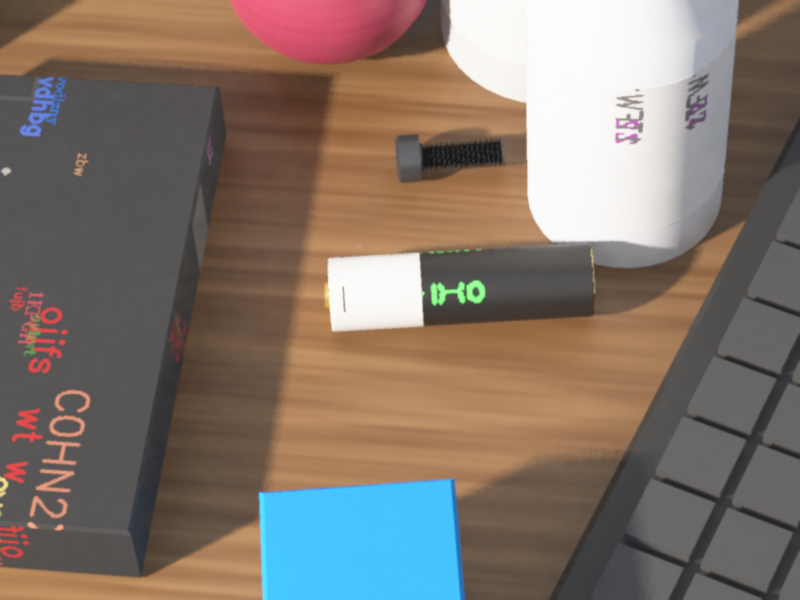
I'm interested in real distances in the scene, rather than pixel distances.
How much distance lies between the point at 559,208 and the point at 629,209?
2.0 centimetres

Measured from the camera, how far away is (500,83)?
2.367 ft

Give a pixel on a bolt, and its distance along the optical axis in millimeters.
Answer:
(442, 156), 703 millimeters

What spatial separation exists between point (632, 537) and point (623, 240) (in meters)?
0.089

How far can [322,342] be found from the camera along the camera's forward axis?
26.78 inches

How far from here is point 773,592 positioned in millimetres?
617

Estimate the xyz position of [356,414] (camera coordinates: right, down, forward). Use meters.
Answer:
(-0.011, 0.028, 0.667)

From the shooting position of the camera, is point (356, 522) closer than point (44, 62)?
Yes

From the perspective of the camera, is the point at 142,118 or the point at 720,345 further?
the point at 142,118

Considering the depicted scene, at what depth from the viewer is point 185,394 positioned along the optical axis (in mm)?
673

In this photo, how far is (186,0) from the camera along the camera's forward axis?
0.750 metres

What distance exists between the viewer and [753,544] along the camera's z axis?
62.1 cm

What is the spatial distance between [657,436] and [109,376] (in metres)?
0.131

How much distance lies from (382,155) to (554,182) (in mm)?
59

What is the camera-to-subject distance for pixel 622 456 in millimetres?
657

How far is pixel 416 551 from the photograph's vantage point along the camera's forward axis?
0.593 metres

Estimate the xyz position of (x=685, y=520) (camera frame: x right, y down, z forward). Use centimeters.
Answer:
(6.5, 5.0, 62.6)

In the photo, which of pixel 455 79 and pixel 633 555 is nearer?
pixel 633 555
